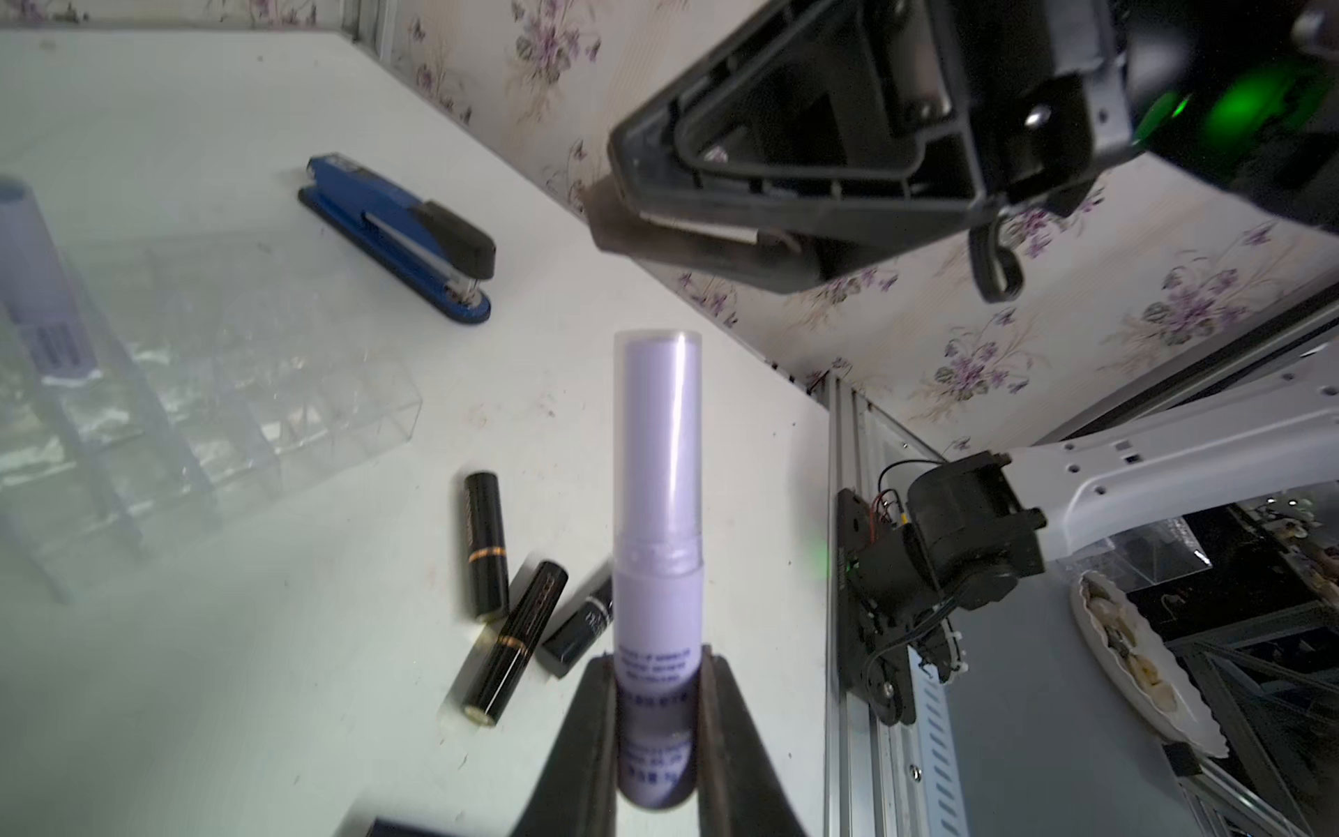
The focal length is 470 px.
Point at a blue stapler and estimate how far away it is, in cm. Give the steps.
Position in the image: (411, 234)
Opposite edges: (380, 262), (428, 201)
Size in pixels = sqrt((428 - 380)^2 + (262 - 201)^2) = 78 px
Actual size: about 5.9 cm
Depth = focal length * actual size / size in pixels = 470 * 5.9 / 78 = 35.6 cm
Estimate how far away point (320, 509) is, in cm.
24.4
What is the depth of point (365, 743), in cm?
20.3
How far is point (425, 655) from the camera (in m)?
0.232
